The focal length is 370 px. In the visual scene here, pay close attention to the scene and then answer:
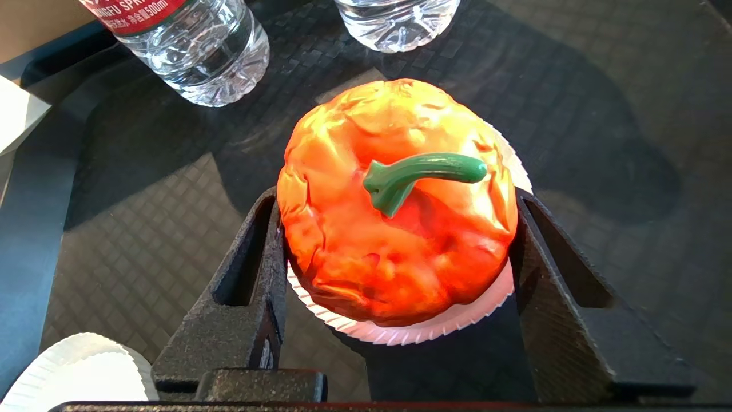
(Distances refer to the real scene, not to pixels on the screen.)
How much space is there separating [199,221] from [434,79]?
0.479ft

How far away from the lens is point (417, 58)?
19.6 cm

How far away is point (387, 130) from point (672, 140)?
0.127 metres

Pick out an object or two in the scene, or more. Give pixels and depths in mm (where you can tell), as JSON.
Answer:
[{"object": "orange-red fruit", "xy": [395, 252], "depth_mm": 92}, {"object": "white paper plate", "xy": [426, 332]}]

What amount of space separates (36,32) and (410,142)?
1.076 feet

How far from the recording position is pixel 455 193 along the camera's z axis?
9.0 centimetres

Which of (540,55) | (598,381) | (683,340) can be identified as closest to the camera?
(598,381)

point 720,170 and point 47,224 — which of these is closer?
point 720,170

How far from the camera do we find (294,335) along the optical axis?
16.0 cm

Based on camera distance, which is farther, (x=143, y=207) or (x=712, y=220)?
(x=143, y=207)

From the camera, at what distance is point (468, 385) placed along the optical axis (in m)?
0.136

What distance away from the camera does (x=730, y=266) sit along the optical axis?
12.4cm

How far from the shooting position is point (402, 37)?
194mm

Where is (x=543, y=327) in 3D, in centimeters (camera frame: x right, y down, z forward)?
(4.4, 3.0, 8.9)

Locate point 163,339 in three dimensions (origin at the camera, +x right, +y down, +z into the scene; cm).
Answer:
(-10.0, 6.5, 17.9)

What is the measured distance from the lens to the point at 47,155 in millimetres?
240

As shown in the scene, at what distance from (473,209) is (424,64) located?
128 mm

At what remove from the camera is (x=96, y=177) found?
238 mm
